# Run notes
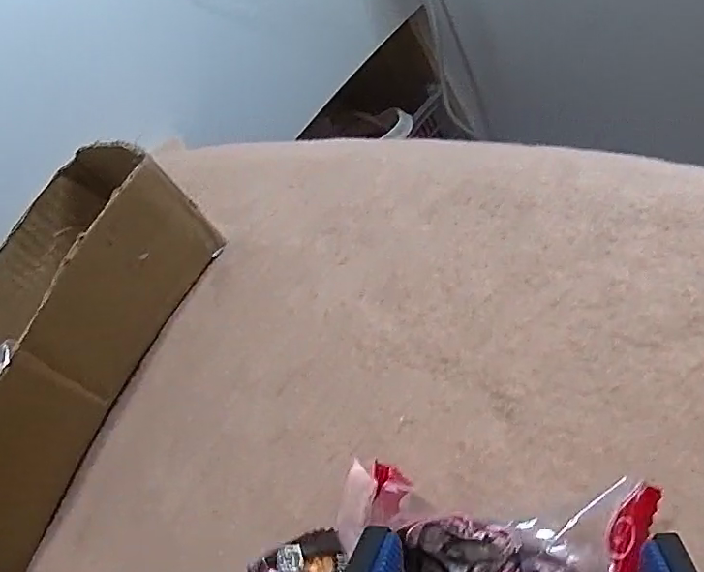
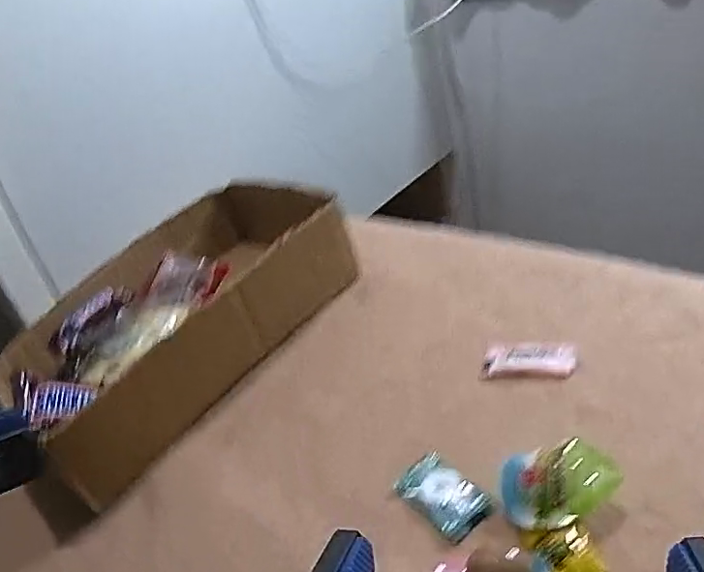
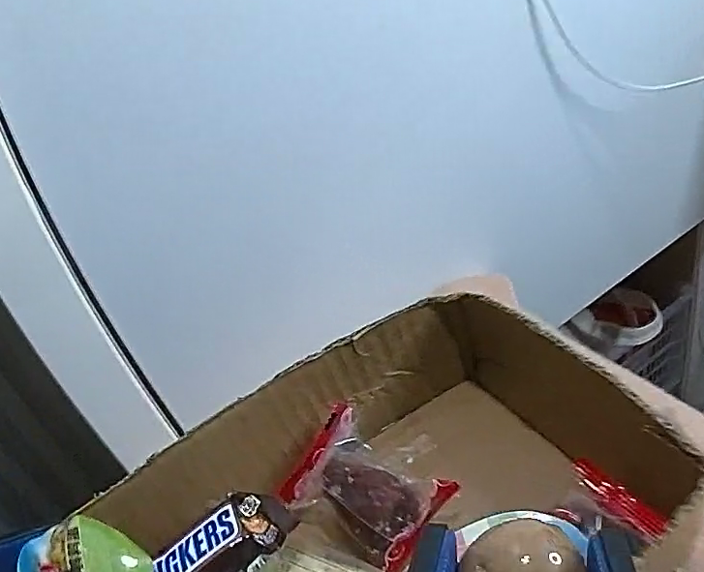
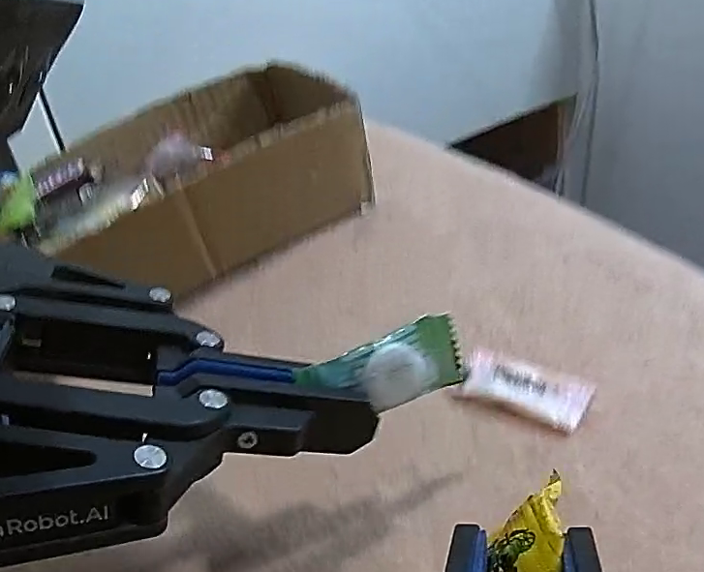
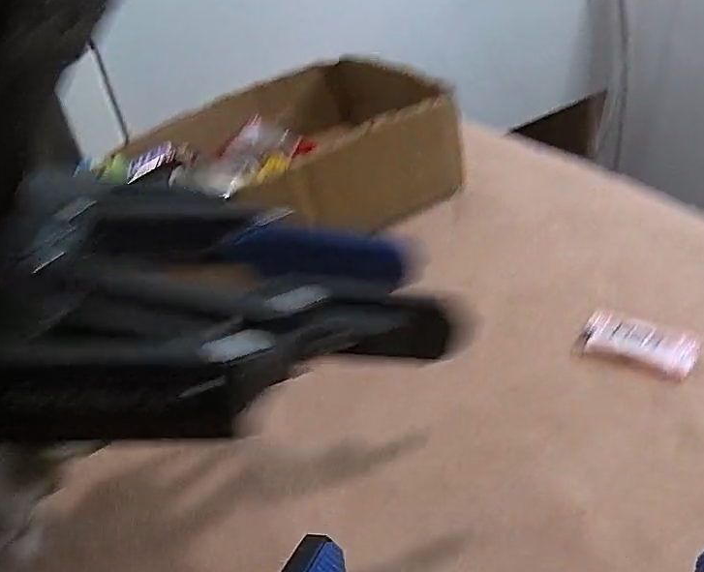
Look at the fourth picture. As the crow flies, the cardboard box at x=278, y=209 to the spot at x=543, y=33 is 546 mm.
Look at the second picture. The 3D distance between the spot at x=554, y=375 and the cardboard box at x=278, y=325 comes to 184 mm.
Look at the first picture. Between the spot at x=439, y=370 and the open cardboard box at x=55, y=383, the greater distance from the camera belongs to the open cardboard box at x=55, y=383.
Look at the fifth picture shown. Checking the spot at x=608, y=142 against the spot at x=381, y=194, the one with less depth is the spot at x=381, y=194.
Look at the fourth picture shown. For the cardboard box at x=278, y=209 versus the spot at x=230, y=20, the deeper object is the spot at x=230, y=20.
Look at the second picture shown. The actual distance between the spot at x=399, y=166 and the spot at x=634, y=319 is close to 591 mm.
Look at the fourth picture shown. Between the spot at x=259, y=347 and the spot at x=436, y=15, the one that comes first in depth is the spot at x=259, y=347.
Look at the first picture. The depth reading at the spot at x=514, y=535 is 130 mm.
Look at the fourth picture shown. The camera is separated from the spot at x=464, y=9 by 623 mm.
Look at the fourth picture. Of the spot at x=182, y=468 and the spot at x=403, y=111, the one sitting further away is the spot at x=403, y=111.
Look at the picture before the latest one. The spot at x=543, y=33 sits 696 mm from the camera.
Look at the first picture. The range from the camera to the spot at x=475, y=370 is 174 mm.
